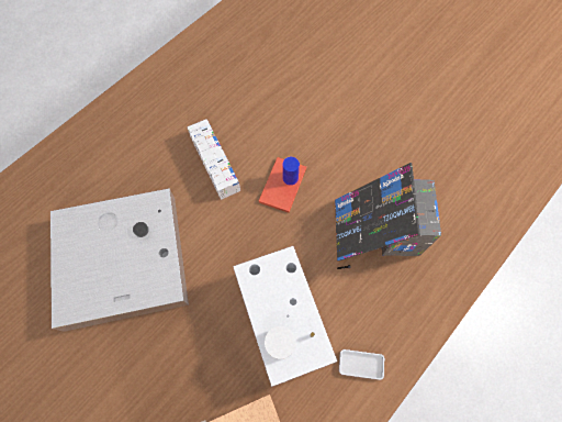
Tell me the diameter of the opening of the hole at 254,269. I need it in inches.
0.7 inches
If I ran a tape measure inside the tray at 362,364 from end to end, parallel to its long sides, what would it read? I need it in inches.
2.5 inches
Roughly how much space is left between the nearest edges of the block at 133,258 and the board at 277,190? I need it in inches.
5.7 inches
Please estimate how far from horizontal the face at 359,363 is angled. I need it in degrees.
0°
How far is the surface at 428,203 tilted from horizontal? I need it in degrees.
0°
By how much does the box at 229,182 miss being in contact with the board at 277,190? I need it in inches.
1.5 inches
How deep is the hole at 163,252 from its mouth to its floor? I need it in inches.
0.7 inches
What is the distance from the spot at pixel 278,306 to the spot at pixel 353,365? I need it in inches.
6.2 inches
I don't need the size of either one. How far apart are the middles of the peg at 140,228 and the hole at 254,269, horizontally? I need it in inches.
8.0 inches
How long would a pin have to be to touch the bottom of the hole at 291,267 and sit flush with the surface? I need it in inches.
1.1 inches
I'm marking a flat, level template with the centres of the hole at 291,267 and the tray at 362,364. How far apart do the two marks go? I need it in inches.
6.8 inches
